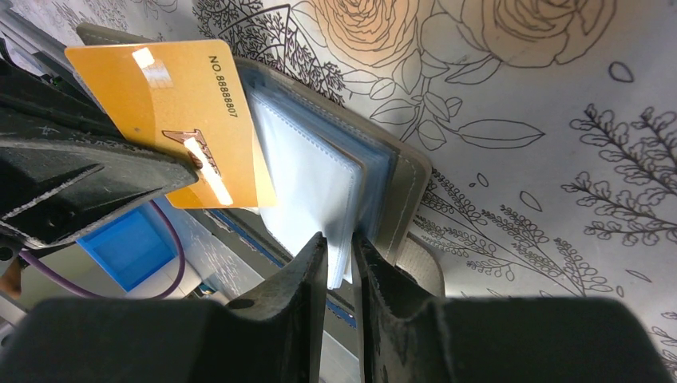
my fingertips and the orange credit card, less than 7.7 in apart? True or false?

True.

